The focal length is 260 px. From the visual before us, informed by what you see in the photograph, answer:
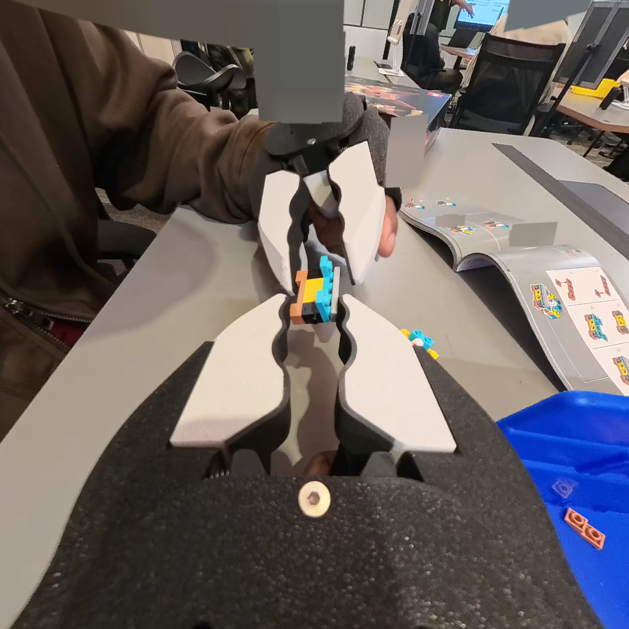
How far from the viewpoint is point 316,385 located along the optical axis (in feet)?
0.621

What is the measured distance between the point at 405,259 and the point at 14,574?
34.5 centimetres

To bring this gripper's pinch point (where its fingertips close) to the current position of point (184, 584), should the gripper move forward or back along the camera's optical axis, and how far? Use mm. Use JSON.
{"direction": "back", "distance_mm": 105}

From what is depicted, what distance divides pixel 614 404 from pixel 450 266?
0.232m

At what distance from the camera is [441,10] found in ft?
10.095

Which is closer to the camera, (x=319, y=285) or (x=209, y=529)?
(x=209, y=529)

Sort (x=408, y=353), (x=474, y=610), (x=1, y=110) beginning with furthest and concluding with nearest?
(x=1, y=110), (x=408, y=353), (x=474, y=610)

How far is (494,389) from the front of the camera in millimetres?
199

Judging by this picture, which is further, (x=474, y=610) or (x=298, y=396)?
(x=298, y=396)

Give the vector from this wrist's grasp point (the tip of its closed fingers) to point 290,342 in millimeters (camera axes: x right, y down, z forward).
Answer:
(-19, 31, 67)

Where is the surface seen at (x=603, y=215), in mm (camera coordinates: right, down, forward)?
(442, -151, 404)

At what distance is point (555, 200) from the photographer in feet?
1.405

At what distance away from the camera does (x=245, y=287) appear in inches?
9.76

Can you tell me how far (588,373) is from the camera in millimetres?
206

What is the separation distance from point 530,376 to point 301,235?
20.8 cm

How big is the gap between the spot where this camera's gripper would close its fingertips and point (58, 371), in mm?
184

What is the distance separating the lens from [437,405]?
0.074 m

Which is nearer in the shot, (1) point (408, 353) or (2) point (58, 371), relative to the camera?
(1) point (408, 353)

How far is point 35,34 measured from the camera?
205mm

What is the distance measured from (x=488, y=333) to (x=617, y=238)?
0.315 metres

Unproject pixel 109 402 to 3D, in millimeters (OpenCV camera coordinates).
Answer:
(-132, 57, 170)

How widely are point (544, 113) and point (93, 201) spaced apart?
2415 millimetres

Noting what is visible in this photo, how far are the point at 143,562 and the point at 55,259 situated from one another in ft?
0.945

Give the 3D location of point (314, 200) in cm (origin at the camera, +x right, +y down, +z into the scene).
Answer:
(0.0, -8.6, 19.9)

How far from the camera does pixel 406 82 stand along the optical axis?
161.9cm

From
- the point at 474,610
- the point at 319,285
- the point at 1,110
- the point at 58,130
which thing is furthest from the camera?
the point at 58,130

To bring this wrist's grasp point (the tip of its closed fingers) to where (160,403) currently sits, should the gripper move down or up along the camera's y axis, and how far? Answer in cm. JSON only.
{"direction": "down", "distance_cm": 3.2}
